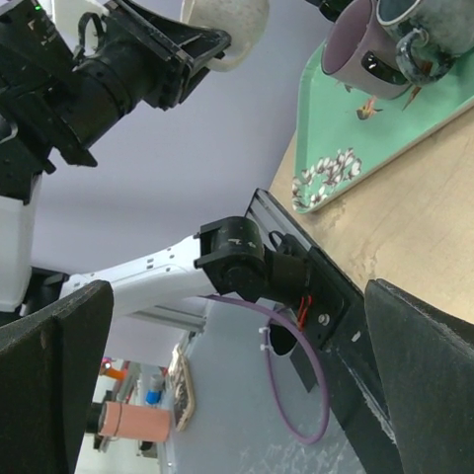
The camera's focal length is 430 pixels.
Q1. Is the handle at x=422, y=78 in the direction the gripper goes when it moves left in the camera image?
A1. no

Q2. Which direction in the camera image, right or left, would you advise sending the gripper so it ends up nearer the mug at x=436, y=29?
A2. right

